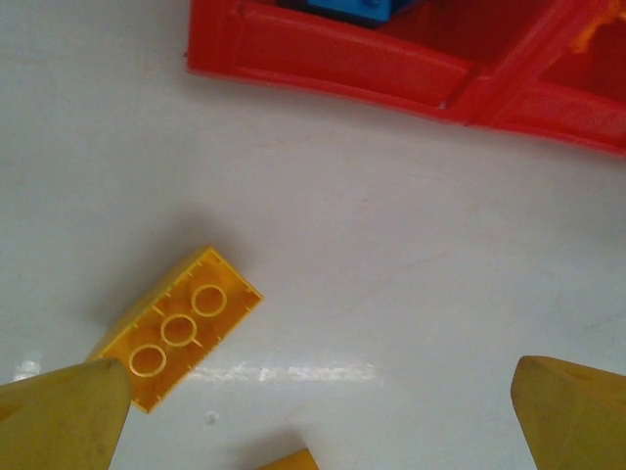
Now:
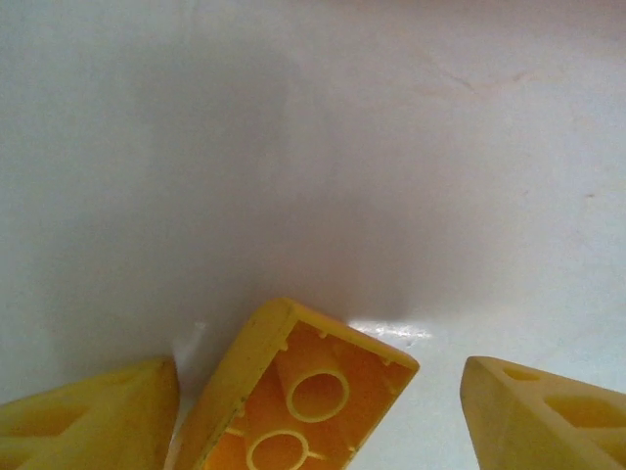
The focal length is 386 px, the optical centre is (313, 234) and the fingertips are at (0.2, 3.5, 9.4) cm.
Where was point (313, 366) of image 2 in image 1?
[210, 282]
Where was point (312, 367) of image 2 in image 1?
[210, 282]
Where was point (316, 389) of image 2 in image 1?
[208, 296]
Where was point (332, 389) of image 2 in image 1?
[217, 298]
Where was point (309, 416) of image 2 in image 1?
[201, 312]
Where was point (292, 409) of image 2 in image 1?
[194, 304]
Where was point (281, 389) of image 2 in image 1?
[189, 292]
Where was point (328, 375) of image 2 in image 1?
[217, 290]
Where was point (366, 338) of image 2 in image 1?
[240, 274]
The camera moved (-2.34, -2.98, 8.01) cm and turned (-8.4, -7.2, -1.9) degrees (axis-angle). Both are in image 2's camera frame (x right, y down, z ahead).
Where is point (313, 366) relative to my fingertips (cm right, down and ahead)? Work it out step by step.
Match in image 1: (210, 282)
Lens distortion: small
Corrected for the turn = (210, 282) rotated by (8.4, 7.2, 1.9) degrees = (261, 222)
Shift in y = 222 − 366 = -144 px
Pixels from centre = 222 − 234 = -12 px
Depth = (focal length × move down − pixels from centre × move ahead) / shift = (386 × (-2.98) − (-12) × 8.01) / (-144) = (-1150.28 − (-96.12)) / (-144) = -1054.16 / (-144) = 7.3 cm
Right of the camera = (x − centre x) × depth / focal length = (313 − 313) × 7.3 / 386 = 0.0 cm
Down from the camera = (y − centre y) × depth / focal length = (366 − 234) × 7.3 / 386 = 2.5 cm
From the fingertips = (right, down, depth) − fingertips = (0.0, 2.5, 7.3) − (0.2, 3.5, 9.4) = (-0.2, -1.0, -2.1) cm
Between the fingers? maybe
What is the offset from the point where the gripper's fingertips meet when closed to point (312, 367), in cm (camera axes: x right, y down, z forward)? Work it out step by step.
Match in image 1: (210, 282)
Lens distortion: small
Corrected for the turn = (210, 282) rotated by (8.4, 7.2, 1.9) degrees = (261, 222)
Shift in y = 222 − 367 = -145 px
Pixels from centre = 222 − 234 = -12 px
Depth = (focal length × move down − pixels from centre × move ahead) / shift = (386 × (-2.98) − (-12) × 8.01) / (-145) = (-1150.28 − (-96.12)) / (-145) = -1054.16 / (-145) = 7.3 cm
Right of the camera = (x − centre x) × depth / focal length = (312 − 313) × 7.3 / 386 = 0.0 cm
Down from the camera = (y − centre y) × depth / focal length = (367 − 234) × 7.3 / 386 = 2.5 cm
From the fingertips = (right, down, depth) − fingertips = (0.0, 2.5, 7.3) − (0.2, 3.5, 9.4) = (-0.2, -1.0, -2.1) cm
Between the fingers? maybe
